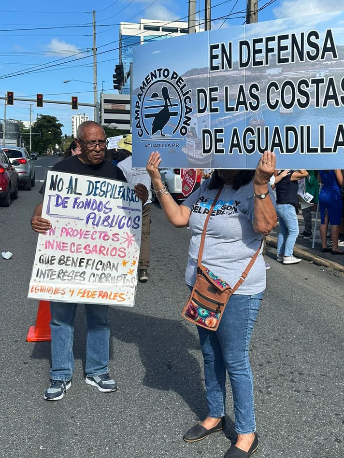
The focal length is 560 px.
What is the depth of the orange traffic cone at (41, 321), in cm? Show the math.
Opposite edges: (40, 300), (39, 341)
Actual size ≈ 36.3 cm
Size in the image = √((40 - 39)² + (341 - 300)²) = 41 px
Depth = focal length × actual size / size in the image = 560 × 36.3 / 41 = 495.8 cm
